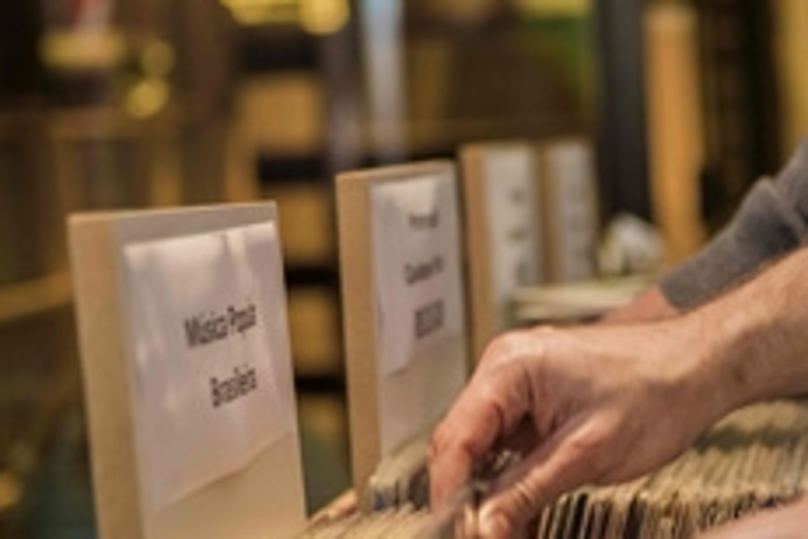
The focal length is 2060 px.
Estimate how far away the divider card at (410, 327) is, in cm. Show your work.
Endpoints: (342, 173), (362, 495)
Physical size ≈ 17.9 cm
Size in pixels = sqrt((362 - 342)^2 + (495 - 173)^2) = 323 px
Distance = focal length * physical size / size in pixels = 2060 * 17.9 / 323 = 114.2 cm
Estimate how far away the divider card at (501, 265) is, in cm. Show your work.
Endpoints: (464, 146), (476, 362)
Physical size ≈ 16.6 cm
Size in pixels = sqrt((476 - 464)^2 + (362 - 146)^2) = 216 px
Distance = focal length * physical size / size in pixels = 2060 * 16.6 / 216 = 158.3 cm
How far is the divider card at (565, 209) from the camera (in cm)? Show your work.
Endpoints: (565, 138), (573, 280)
Physical size ≈ 13.6 cm
Size in pixels = sqrt((573 - 565)^2 + (280 - 138)^2) = 142 px
Distance = focal length * physical size / size in pixels = 2060 * 13.6 / 142 = 197.3 cm
